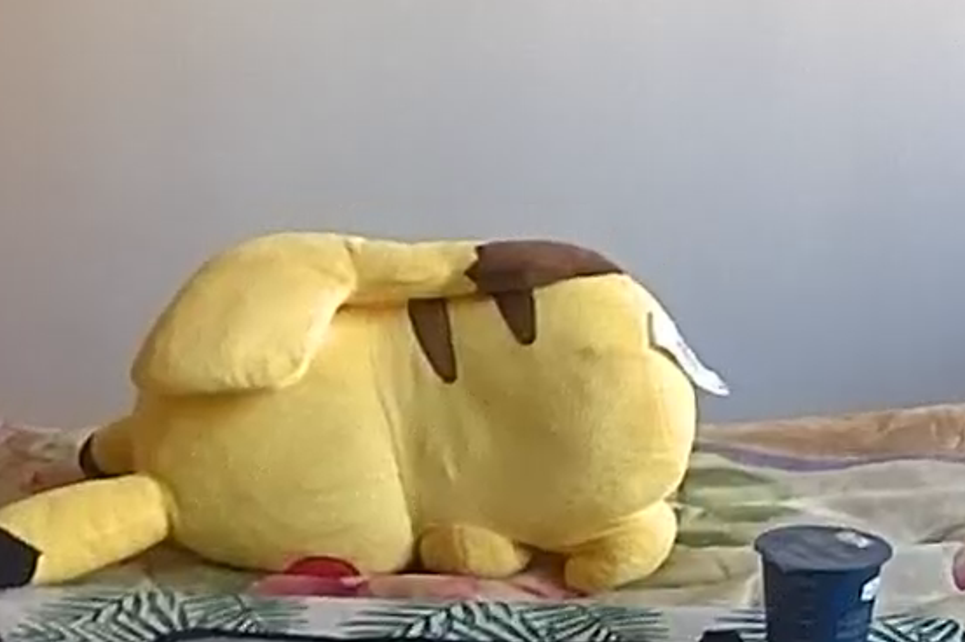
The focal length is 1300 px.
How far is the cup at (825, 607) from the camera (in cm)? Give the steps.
True span: about 5.2 cm
Endpoints: (765, 607), (873, 607)
Span in the image = 873 - 765 = 108 px
Distance = focal length * true span / span in the image = 1300 * 5.2 / 108 = 62.6 cm
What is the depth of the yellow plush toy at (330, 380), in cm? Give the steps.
True span: about 21.3 cm
Endpoints: (329, 556), (331, 235)
Span in the image = sqrt((331 - 329)^2 + (556 - 235)^2) = 321 px
Distance = focal length * true span / span in the image = 1300 * 21.3 / 321 = 86.3 cm
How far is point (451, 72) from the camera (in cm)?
174.6
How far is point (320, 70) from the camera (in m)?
1.758
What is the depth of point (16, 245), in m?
1.864
